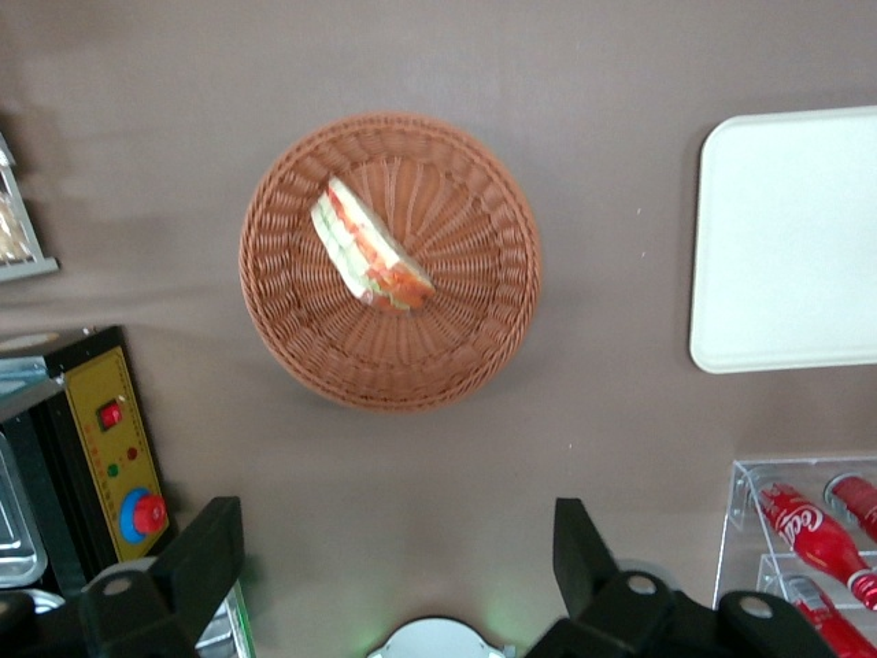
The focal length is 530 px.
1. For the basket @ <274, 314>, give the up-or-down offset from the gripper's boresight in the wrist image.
Just 10 mm up.
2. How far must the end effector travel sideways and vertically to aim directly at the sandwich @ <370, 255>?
I'd say 47 mm to the left and 71 mm up.
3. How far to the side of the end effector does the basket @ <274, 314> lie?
Something like 157 mm to the left.
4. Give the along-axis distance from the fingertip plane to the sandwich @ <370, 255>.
Estimated 305 mm.
